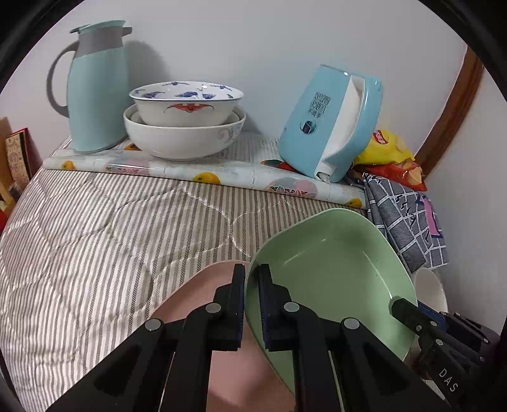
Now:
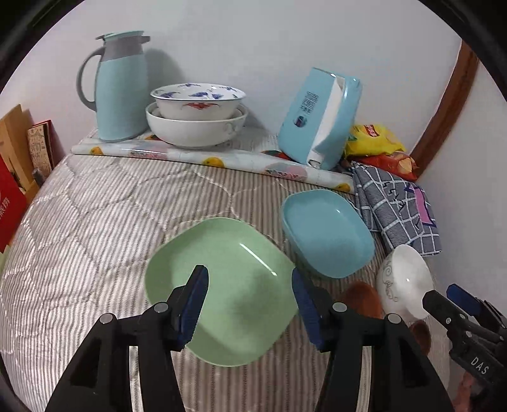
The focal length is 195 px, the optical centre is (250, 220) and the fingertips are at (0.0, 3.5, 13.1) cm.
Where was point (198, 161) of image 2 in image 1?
[188, 177]
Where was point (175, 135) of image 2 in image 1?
[159, 145]
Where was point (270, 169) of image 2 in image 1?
[275, 185]
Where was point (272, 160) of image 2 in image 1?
[275, 174]
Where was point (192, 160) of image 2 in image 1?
[180, 175]
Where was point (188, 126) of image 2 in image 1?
[175, 134]
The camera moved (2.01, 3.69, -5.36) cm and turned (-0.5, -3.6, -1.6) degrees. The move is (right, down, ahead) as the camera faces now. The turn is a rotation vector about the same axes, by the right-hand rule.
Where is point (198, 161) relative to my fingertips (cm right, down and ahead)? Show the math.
In image 1: (188, 177)
Lens distortion: too large to triangulate
Estimated depth ≈ 31.0 cm
Right of the camera ≈ -8.7 cm
Down from the camera ≈ -9.9 cm
From the fingertips = (right, down, depth) − fingertips = (-8.7, -9.9, 31.0) − (0.0, 3.5, 13.1) = (-8.7, -13.4, 17.9) cm
Between the fingers? no
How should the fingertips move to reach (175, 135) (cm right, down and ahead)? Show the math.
In image 1: (159, 145)
Lens distortion: too large to triangulate
Estimated depth ≈ 27.4 cm
Right of the camera ≈ -12.0 cm
Down from the camera ≈ -13.6 cm
From the fingertips = (right, down, depth) − fingertips = (-12.0, -13.6, 27.4) − (0.0, 3.5, 13.1) = (-12.0, -17.1, 14.3) cm
Between the fingers? no
